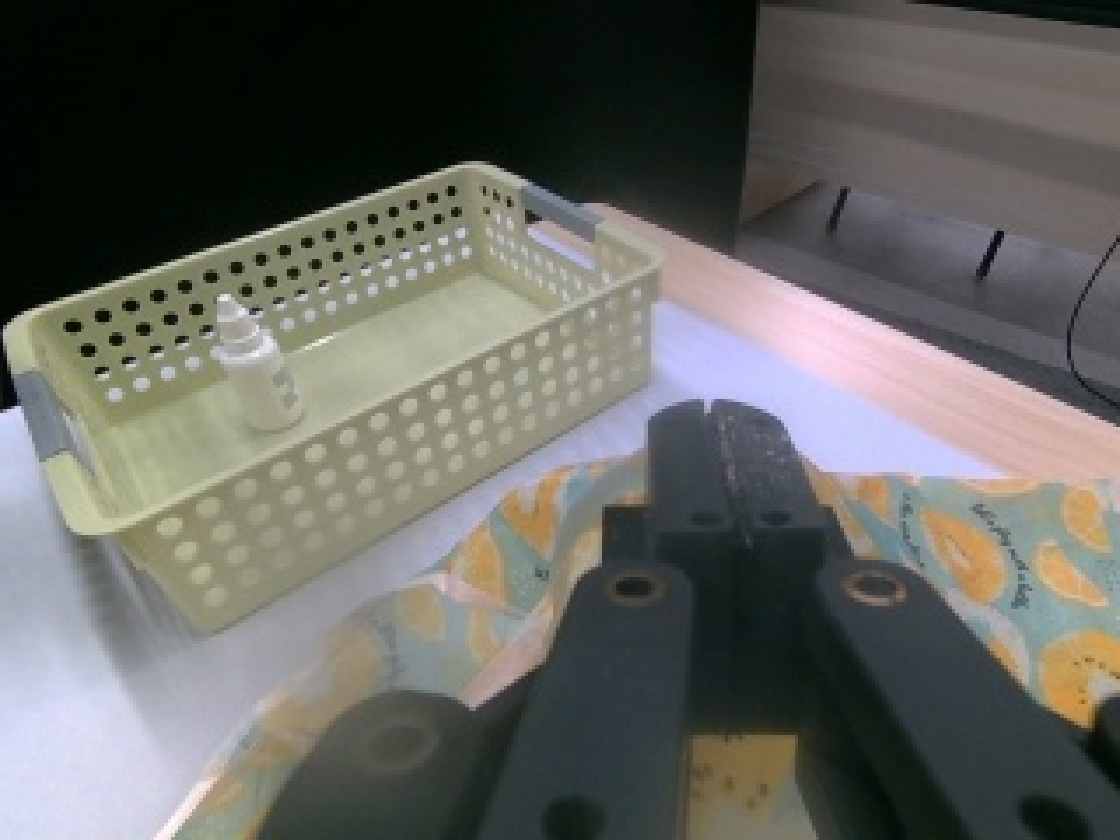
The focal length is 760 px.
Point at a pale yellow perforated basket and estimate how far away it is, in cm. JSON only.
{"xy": [428, 435], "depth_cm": 35.9}
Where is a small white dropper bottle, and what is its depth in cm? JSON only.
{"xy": [253, 369], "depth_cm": 41.3}
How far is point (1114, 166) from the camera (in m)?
1.247
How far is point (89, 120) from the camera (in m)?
0.678
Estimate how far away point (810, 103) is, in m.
1.582
